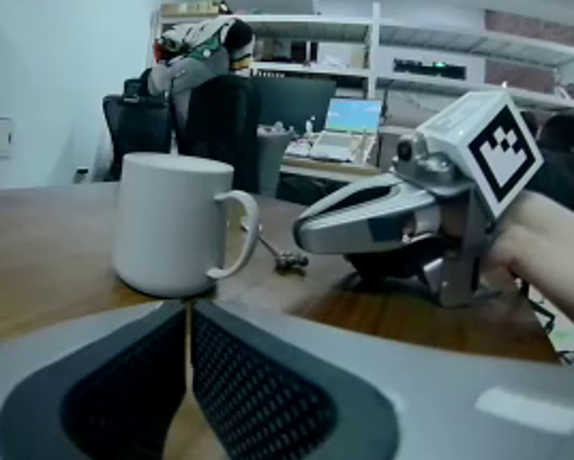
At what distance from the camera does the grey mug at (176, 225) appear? 21.2 cm
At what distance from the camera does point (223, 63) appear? 101.6 cm
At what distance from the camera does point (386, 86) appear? 272.4 cm
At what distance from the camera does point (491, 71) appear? 268.7 cm
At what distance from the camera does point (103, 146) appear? 197.9 cm
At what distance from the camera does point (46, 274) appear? 20.8 cm
